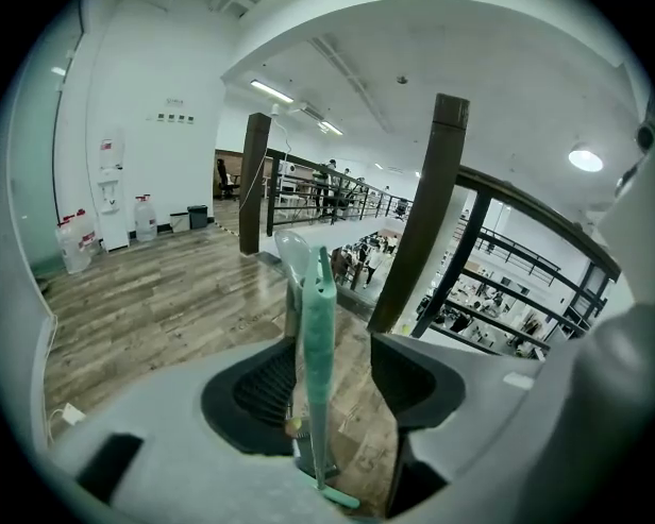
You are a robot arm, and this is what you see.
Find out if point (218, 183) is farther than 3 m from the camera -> yes
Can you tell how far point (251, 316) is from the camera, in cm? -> Looks like 89.1 cm.
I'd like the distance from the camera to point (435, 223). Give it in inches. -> Depth: 23.2 in.
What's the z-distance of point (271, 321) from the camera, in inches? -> Around 35.2 in.
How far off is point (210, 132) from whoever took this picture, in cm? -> Estimated at 153.4 cm.
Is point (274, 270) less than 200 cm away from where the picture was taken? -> yes
